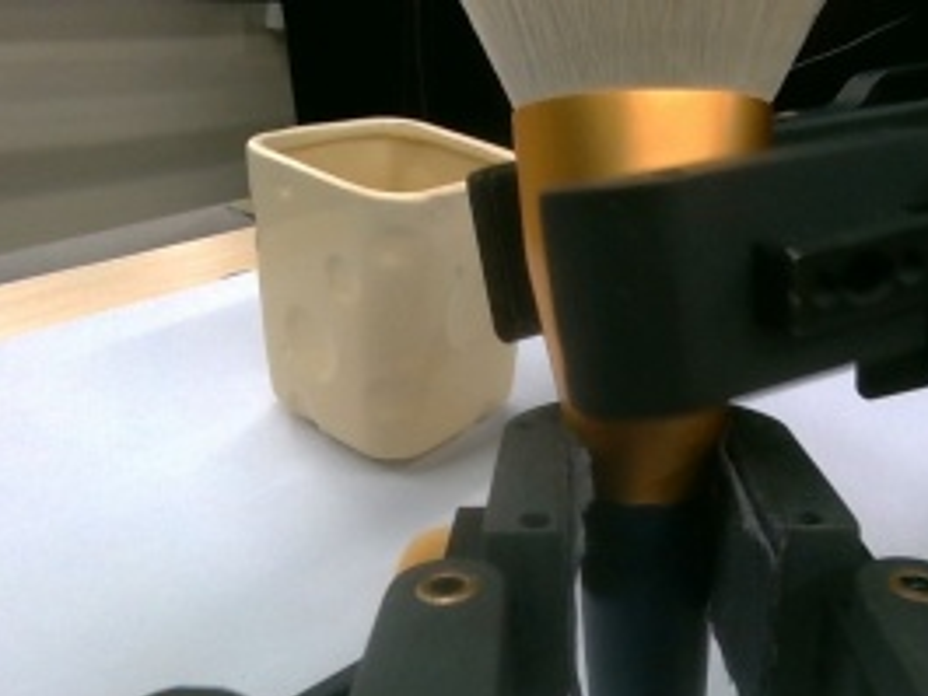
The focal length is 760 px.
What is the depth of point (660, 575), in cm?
8.6
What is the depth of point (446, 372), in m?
0.28
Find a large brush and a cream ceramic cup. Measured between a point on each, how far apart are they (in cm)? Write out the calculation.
Large brush: at (642, 78), depth ≈ 7.2 cm
Cream ceramic cup: at (390, 358), depth ≈ 26.5 cm
Gap across the image ≈ 7.0 cm
Depth gap = 26.5 - 7.2 = 19.3 cm
Straight-line distance = sqrt(gap across the image^2 + depth gap^2) = sqrt(7.0^2 + 19.3^2) = 20.5 cm
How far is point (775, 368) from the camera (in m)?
0.08
